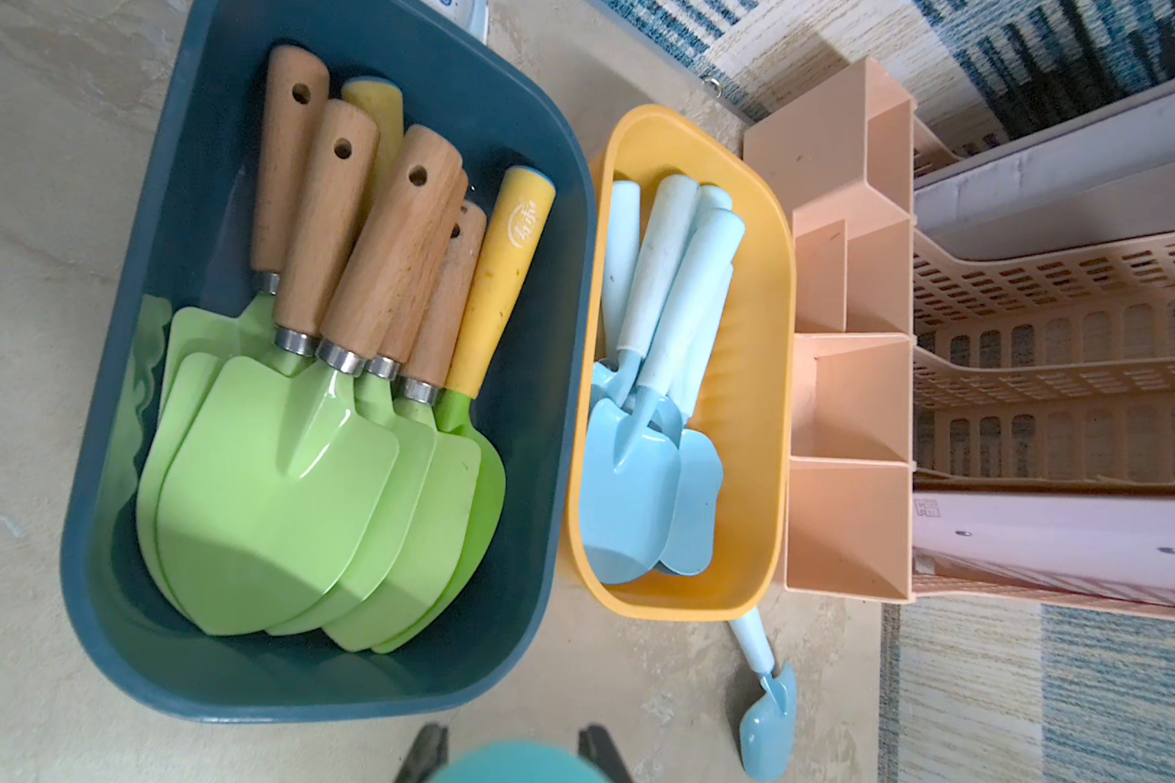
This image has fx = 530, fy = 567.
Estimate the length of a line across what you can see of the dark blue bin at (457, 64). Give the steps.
Physical size ≈ 16.3 cm
Opposite edges: (109, 326), (575, 396)
Apparent size = sqrt((575 - 109)^2 + (396 - 326)^2) = 471 px
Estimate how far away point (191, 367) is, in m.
0.196
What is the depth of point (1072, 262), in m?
0.407
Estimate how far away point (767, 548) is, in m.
0.322
